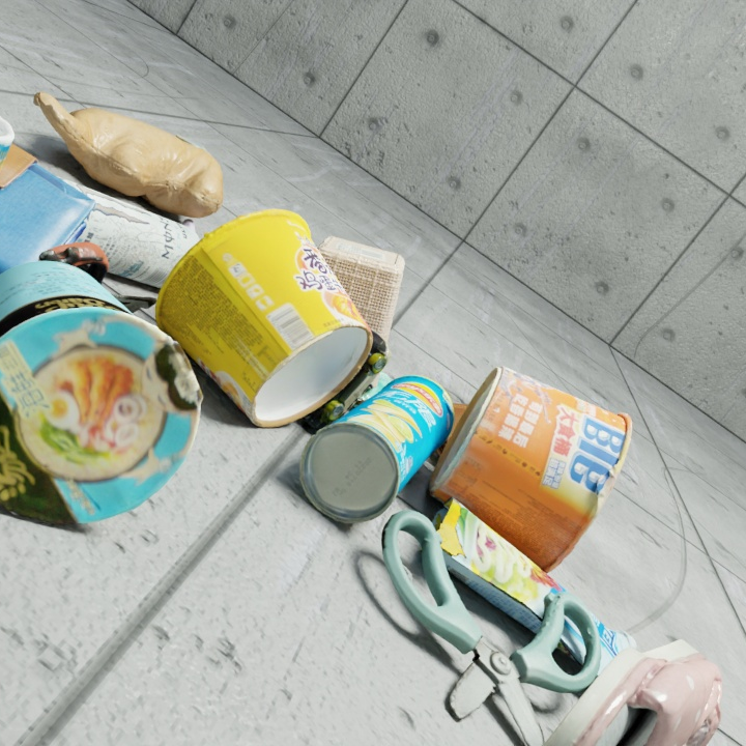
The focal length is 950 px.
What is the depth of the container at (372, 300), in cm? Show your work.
Opposite edges: (319, 245), (388, 355)
Physical span ≈ 11.8 cm
Span in pixels = sqrt((388 - 319)^2 + (355 - 245)^2) = 130 px
Depth = focal length * physical span / span in pixels = 950 * 11.8 / 130 = 86.2 cm
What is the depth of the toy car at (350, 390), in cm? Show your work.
Opposite edges: (385, 342), (311, 432)
Physical span ≈ 9.3 cm
Span in pixels = sqrt((385 - 311)^2 + (432 - 342)^2) = 117 px
Depth = focal length * physical span / span in pixels = 950 * 9.3 / 117 = 75.5 cm
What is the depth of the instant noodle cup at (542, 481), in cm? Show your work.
Opposite edges: (625, 414), (528, 558)
Physical span ≈ 14.0 cm
Span in pixels = sqrt((625 - 528)^2 + (558 - 414)^2) = 174 px
Depth = focal length * physical span / span in pixels = 950 * 14.0 / 174 = 76.4 cm
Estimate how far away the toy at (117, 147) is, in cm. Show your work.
Opposite edges: (34, 103), (222, 182)
Physical span ≈ 21.1 cm
Span in pixels = sqrt((222 - 34)^2 + (182 - 103)^2) = 204 px
Depth = focal length * physical span / span in pixels = 950 * 21.1 / 204 = 98.3 cm
